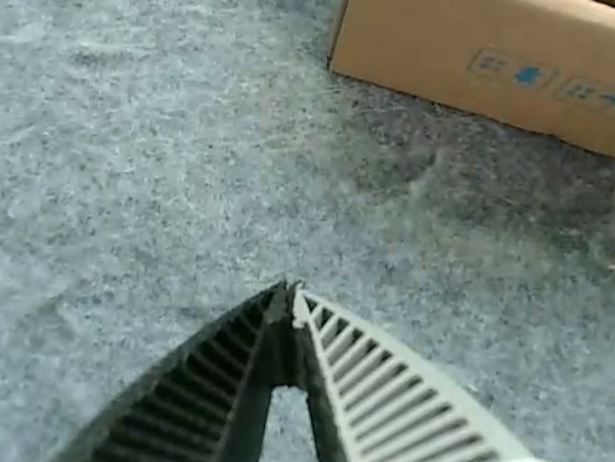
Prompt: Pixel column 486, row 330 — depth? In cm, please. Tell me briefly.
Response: 16.2 cm, roughly.

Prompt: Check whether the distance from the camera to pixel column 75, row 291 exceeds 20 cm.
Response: No.

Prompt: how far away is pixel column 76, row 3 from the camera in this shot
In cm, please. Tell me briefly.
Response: 17.6 cm, roughly.

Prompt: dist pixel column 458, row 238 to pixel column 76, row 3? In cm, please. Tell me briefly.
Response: Estimated: 12.1 cm.

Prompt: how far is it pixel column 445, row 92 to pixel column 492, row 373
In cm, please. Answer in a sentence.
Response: I get 7.3 cm.

